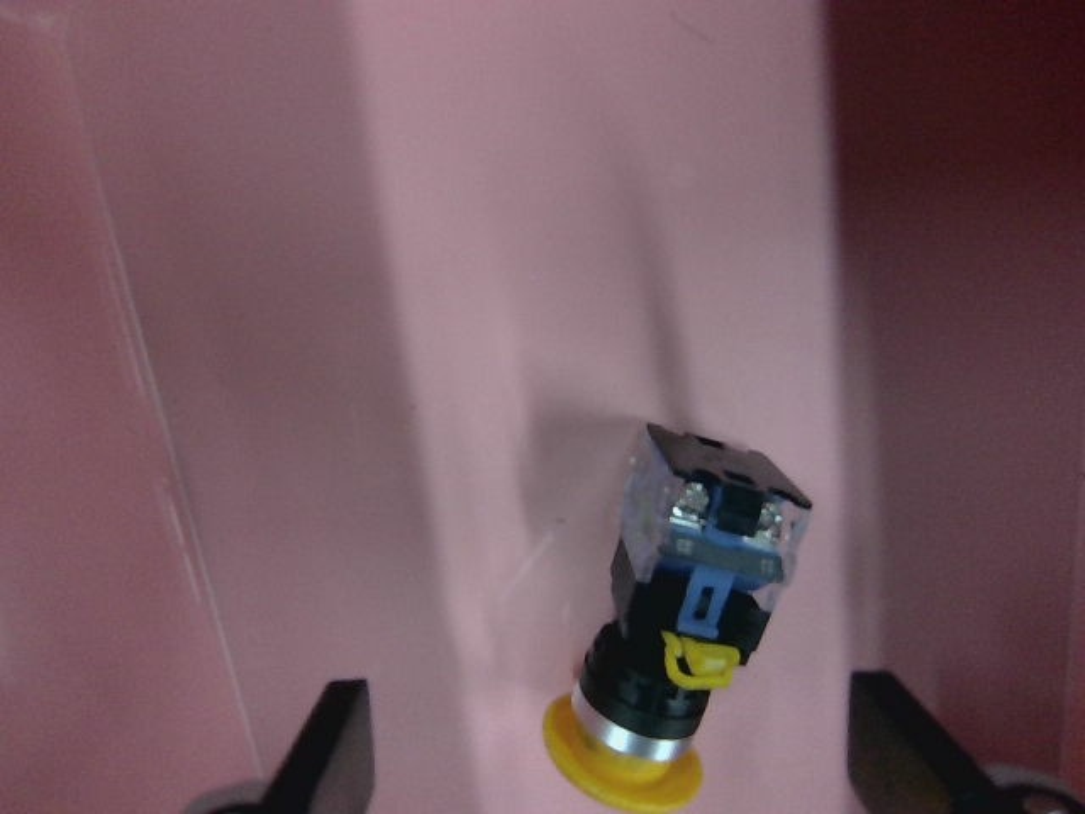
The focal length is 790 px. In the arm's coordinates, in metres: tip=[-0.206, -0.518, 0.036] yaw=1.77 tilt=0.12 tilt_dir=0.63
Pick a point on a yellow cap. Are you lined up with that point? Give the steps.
Yellow cap: at (631, 784)
Spot straight below the gripper: (604, 693)
Error right in the image ≈ 0.004 m
Error up in the image ≈ -0.018 m
Image right, in the arm's axes = (cos(yaw), sin(yaw)) = (cos(1.77), sin(1.77)) = (-0.198, 0.980)
Image up, in the arm's axes = (-sin(yaw), cos(yaw)) = (-0.980, -0.198)
Move = error right × image right + error up × image up = 0.004 × (-0.198, 0.980) + (-0.018) × (-0.980, -0.198) = (0.017, 0.007) m
New position = tip + move = (-0.206, -0.518) + (0.017, 0.007) = (-0.189, -0.511) m
Length of the move = √(0.017² + 0.007²) = 0.018 m
Lined up (within 0.02 m)? 0.018 < 0.02, so yes
